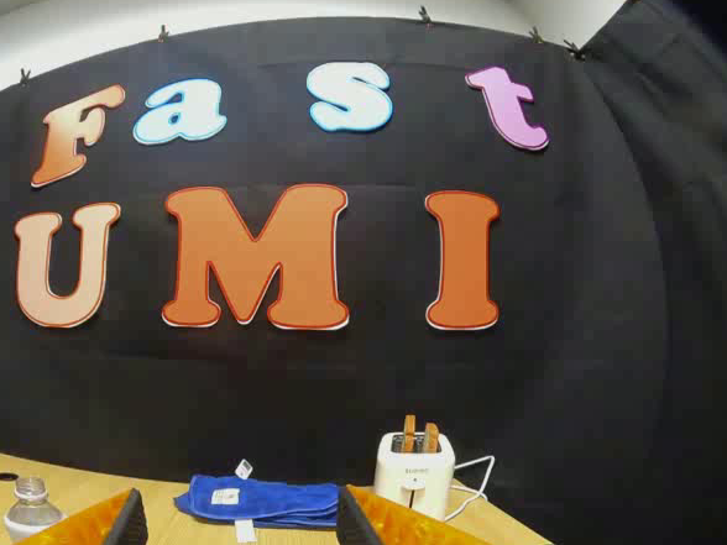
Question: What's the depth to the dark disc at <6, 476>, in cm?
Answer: 44.0 centimetres

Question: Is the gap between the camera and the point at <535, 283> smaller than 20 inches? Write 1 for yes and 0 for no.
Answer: 0

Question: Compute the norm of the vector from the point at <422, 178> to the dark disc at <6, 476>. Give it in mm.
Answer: 1108 millimetres

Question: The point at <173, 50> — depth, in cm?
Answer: 86.7 centimetres

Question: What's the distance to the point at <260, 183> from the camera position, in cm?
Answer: 75.7 centimetres

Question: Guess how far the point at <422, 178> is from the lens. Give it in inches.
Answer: 30.9 inches

